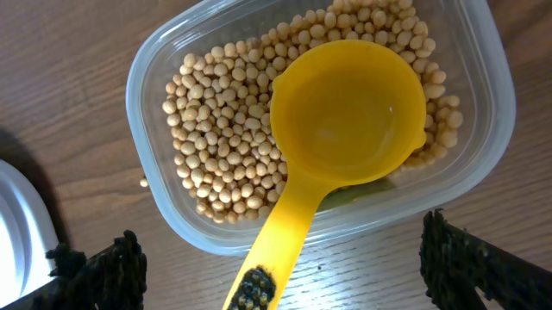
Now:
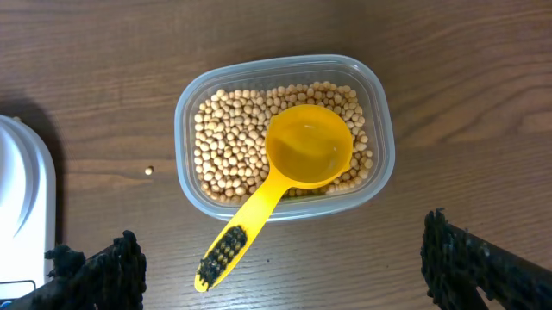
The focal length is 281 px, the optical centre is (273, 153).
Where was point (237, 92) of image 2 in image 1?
[215, 52]
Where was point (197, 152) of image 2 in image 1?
[178, 160]
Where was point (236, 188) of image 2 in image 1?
[248, 198]
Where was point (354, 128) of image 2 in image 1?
[416, 62]
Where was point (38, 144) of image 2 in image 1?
[11, 177]
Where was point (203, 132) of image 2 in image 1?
[180, 126]
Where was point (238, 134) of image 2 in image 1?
[233, 116]
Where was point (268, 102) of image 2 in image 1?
[268, 54]
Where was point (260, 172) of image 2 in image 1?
[278, 166]
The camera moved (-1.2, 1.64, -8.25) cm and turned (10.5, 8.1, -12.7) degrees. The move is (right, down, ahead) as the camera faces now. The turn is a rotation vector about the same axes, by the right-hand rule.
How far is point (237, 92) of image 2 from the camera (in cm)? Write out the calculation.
Same point in image 1: (215, 52)
Lens distortion: small
Corrected for the turn = (215, 52) rotated by (-10.5, -8.1, 12.7) degrees = (194, 90)
Shift in x = 194 − 237 = -43 px
Pixels from centre = 194 − 273 = -79 px
Depth = (focal length × move right − pixels from centre × move ahead) / shift = (281 × (-1.2) − (-79) × (-8.25)) / (-43) = (-337.2 − 651.75) / (-43) = -988.95 / (-43) = 23.0 cm
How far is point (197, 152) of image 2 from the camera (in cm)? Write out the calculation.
Same point in image 1: (178, 160)
Lens distortion: small
Corrected for the turn = (178, 160) rotated by (-10.5, -8.1, 12.7) degrees = (124, 186)
Shift in x = 124 − 197 = -73 px
Pixels from centre = 124 − 273 = -149 px
Depth = (focal length × move right − pixels from centre × move ahead) / shift = (281 × (-1.2) − (-149) × (-8.25)) / (-73) = (-337.2 − 1229.25) / (-73) = -1566.45 / (-73) = 21.5 cm
